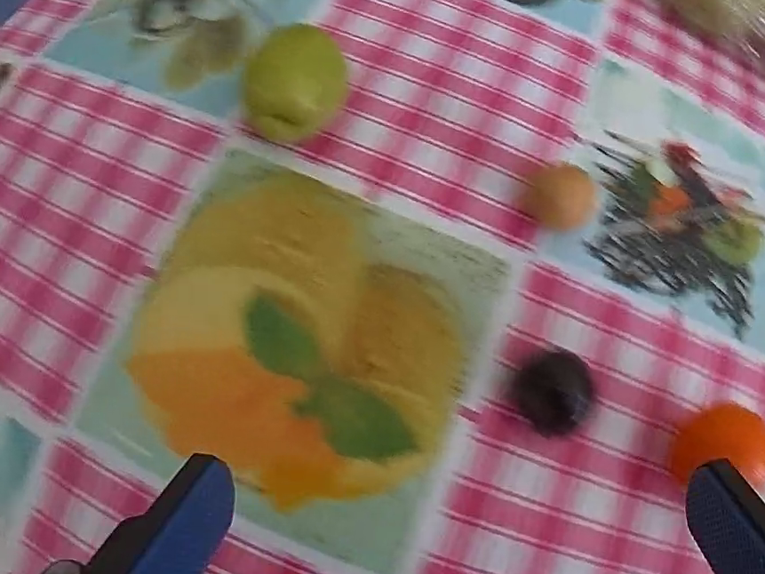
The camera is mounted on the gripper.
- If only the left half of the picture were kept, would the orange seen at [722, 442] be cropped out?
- Yes.
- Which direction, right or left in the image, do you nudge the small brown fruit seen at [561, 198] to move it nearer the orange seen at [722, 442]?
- Right.
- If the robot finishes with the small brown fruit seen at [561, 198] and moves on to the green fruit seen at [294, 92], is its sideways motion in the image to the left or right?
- Left.
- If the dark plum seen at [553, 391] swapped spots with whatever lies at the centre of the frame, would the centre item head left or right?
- Right.
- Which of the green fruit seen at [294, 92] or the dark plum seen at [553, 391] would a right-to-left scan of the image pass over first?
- The dark plum.
